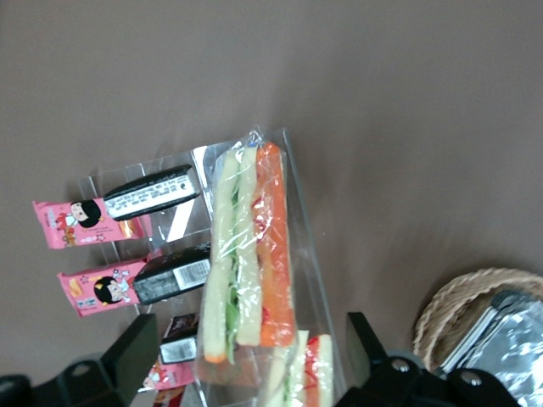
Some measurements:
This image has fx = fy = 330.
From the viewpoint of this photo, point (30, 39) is 374 mm away.
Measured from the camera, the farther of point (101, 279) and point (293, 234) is point (293, 234).
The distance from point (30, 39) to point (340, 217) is 425 mm.
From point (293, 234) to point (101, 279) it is 231 mm.
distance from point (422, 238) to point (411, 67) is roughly 217 mm
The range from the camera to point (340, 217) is 423 mm.
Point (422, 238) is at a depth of 432 mm.
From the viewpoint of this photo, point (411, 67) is 389 mm away.
